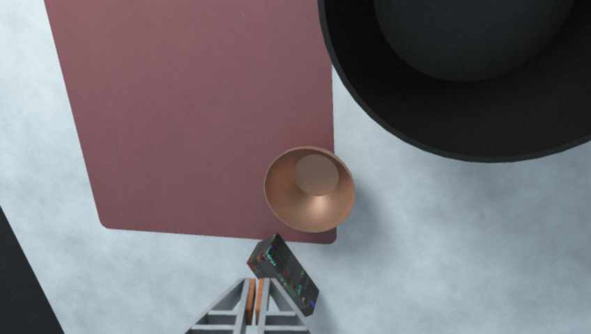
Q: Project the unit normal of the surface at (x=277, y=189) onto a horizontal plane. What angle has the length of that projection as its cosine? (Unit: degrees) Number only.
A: 28
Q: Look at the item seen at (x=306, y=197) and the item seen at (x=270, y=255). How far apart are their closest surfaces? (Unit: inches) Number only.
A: 1.8
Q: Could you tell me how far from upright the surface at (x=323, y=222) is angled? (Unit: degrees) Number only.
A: 21
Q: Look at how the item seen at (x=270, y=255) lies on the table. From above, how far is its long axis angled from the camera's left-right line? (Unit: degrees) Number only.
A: 56
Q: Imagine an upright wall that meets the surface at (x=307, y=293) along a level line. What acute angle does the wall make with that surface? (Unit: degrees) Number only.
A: 0
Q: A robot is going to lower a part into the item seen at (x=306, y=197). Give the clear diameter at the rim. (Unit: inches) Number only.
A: 3.5
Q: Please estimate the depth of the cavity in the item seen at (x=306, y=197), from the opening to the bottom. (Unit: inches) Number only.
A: 1.5
